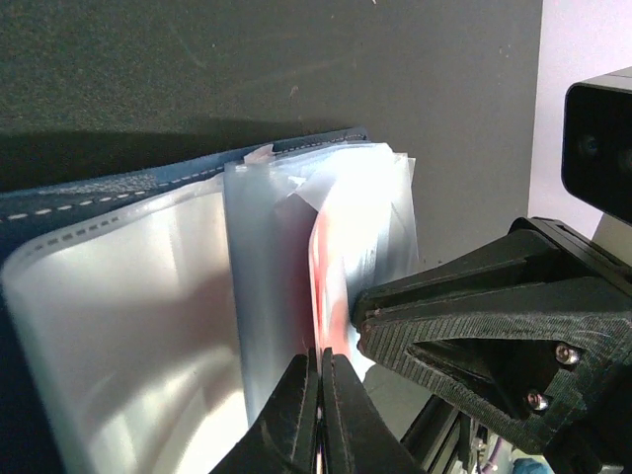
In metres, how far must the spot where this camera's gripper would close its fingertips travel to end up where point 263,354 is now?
0.03

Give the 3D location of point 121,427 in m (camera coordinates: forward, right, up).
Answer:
(0.081, -0.041, -0.040)

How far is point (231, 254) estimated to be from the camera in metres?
0.10

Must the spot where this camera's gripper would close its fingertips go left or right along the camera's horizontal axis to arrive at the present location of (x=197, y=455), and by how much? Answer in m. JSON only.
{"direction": "left", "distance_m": 0.031}

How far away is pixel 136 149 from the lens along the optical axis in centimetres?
8.0

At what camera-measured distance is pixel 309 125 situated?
0.413 ft

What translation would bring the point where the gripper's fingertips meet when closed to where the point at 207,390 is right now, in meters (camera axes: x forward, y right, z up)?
(0.005, -0.029, -0.006)

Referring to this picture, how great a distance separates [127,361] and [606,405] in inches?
5.61

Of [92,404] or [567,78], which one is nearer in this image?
[92,404]

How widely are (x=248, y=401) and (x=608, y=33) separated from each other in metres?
0.67

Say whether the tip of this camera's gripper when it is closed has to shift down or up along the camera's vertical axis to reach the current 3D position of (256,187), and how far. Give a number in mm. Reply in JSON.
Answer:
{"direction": "up", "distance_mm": 47}

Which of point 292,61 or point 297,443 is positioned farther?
point 292,61

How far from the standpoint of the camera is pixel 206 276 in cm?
9.7

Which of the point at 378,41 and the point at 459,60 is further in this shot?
the point at 459,60

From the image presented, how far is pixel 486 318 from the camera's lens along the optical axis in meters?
0.12

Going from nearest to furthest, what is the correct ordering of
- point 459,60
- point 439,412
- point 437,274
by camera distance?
point 437,274 → point 459,60 → point 439,412

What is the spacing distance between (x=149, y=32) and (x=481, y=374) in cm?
14.9

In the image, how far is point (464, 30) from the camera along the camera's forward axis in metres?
0.25

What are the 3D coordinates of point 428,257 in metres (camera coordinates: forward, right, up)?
(0.231, 0.066, -0.010)

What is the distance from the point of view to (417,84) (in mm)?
194

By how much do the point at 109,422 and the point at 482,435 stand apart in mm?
396

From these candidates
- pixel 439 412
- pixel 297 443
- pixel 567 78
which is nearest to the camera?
pixel 297 443

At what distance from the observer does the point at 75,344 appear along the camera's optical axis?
0.239 ft

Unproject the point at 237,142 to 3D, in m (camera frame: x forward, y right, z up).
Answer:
(0.102, -0.021, 0.026)

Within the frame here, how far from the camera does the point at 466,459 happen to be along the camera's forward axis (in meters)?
0.34

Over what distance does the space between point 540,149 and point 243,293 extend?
624mm
